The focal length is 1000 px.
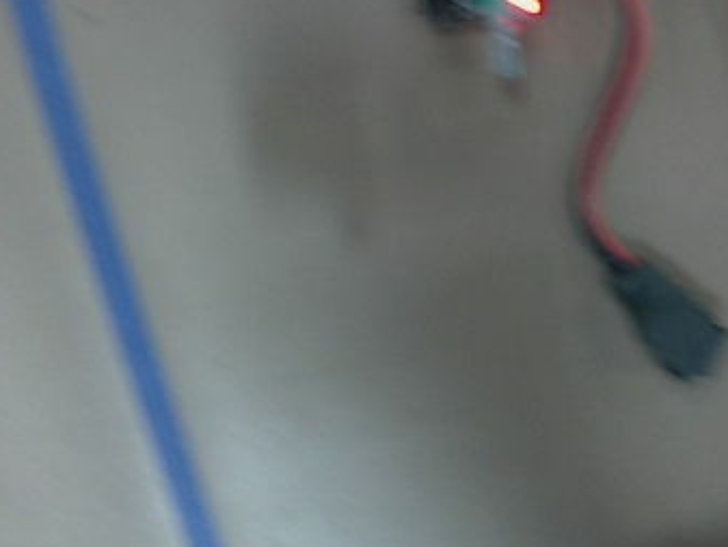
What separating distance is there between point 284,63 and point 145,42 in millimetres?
37

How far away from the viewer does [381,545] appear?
1.020 ft

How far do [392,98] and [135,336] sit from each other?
0.101 m

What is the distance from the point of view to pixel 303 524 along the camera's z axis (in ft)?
1.013

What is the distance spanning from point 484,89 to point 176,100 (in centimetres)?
8.5

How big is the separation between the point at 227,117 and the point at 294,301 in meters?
0.056

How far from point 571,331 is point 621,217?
0.122ft

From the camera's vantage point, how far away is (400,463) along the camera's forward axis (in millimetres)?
305

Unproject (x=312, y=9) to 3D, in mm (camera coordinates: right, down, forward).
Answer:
(-14, -72, 273)

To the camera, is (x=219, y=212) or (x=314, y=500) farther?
(x=314, y=500)

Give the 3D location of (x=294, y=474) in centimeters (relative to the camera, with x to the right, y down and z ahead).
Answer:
(-2.1, 6.0, 30.5)

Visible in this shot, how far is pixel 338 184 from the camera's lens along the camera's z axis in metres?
0.284

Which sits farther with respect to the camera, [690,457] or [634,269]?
[690,457]

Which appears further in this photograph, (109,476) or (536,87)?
(109,476)

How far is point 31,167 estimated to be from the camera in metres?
0.282

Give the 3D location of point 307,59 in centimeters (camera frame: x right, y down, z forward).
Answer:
(-1.5, -5.9, 27.6)

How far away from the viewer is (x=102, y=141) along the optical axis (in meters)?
0.280

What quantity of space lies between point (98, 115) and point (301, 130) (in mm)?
55

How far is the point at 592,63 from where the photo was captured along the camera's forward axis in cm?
27.7

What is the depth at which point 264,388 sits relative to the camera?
0.298 metres

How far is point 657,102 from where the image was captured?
0.280 meters
